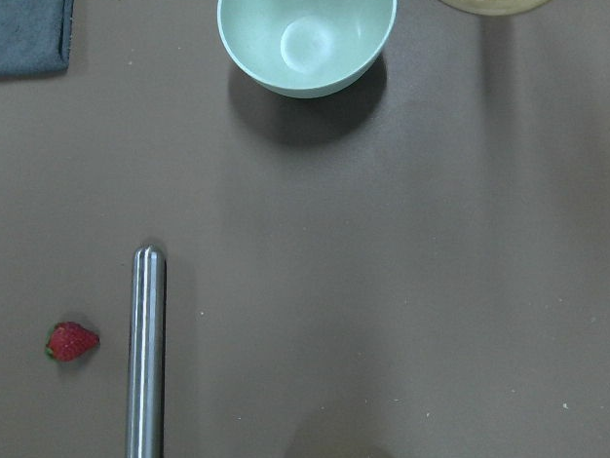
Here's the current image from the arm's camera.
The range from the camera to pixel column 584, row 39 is 361 millimetres.
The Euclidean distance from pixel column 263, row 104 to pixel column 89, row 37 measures 182 millimetres.
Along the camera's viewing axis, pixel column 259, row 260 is 365 millimetres out.
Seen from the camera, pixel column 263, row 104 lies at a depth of 385 millimetres.
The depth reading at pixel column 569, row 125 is 352 millimetres.
